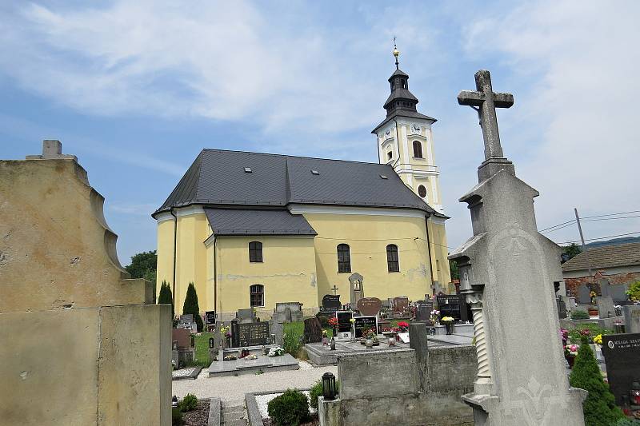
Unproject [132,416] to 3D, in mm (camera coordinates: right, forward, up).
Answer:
(-1263, 2748, -1374)

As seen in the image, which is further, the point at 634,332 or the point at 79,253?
the point at 634,332

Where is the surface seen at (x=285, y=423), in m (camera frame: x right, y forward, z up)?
(-0.52, 6.15, -3.17)

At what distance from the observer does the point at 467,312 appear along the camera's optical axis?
1648 cm

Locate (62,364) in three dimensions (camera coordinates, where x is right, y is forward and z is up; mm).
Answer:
(-1700, 2689, -1002)

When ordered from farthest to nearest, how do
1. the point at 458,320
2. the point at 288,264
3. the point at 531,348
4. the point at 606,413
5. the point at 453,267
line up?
the point at 453,267, the point at 288,264, the point at 458,320, the point at 606,413, the point at 531,348

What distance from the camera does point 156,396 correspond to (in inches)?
111

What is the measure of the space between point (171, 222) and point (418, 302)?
57.2 ft

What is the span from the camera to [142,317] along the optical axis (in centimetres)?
286

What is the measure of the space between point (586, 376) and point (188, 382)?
864 centimetres

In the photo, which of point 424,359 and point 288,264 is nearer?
point 424,359

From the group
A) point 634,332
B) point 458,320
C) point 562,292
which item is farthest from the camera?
point 562,292

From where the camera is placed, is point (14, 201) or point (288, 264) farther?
point (288, 264)

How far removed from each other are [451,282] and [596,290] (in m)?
11.8

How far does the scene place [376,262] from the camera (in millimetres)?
31484

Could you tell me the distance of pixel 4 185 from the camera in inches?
110

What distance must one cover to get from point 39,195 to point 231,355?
10.9m

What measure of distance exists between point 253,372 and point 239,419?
4.09 meters

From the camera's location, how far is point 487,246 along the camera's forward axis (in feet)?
13.0

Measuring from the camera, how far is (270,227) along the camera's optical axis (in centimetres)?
2664

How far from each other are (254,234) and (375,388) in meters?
20.5

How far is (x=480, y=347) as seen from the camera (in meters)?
3.92

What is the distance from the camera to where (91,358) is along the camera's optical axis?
2.74 metres
